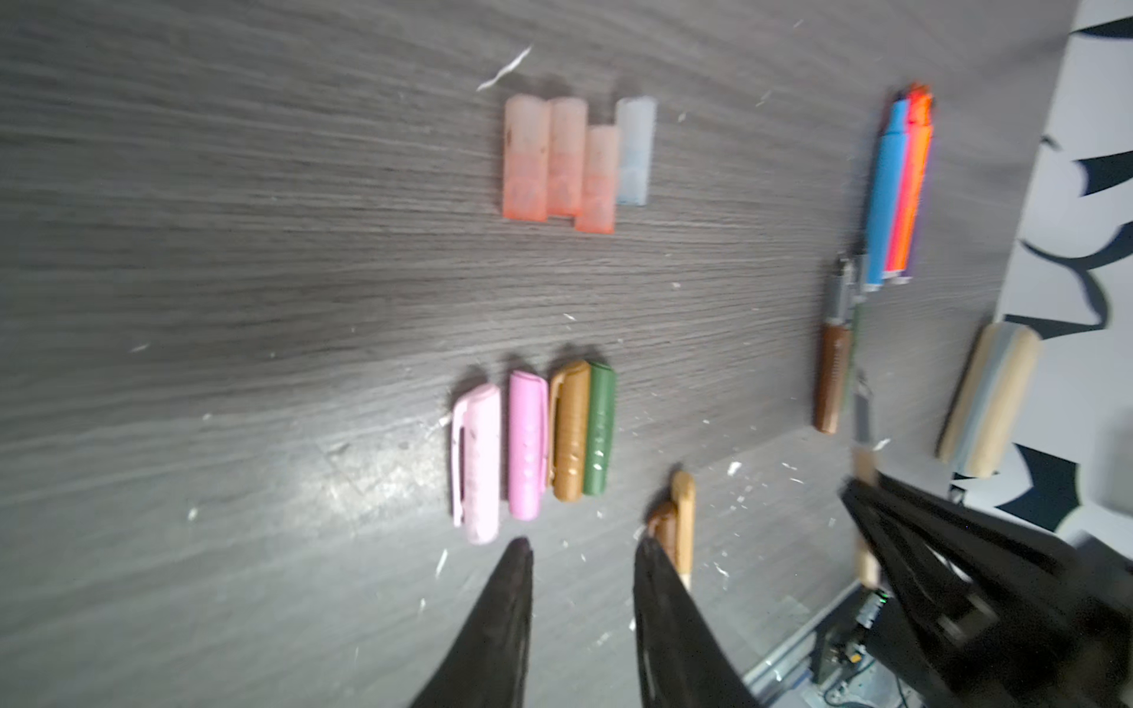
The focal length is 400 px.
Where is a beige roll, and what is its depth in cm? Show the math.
Location: (987, 399)
Edge pixels: (963, 475), (1015, 324)
Apparent span = √((1015 − 963)² + (475 − 324)²) = 160 px
Real span ≈ 17.8 cm
Depth = focal length × real span ÷ apparent span = 400 × 17.8 ÷ 160 = 44.5 cm
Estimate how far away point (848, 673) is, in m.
0.435
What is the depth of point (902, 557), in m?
0.207
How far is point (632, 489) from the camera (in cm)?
21.1
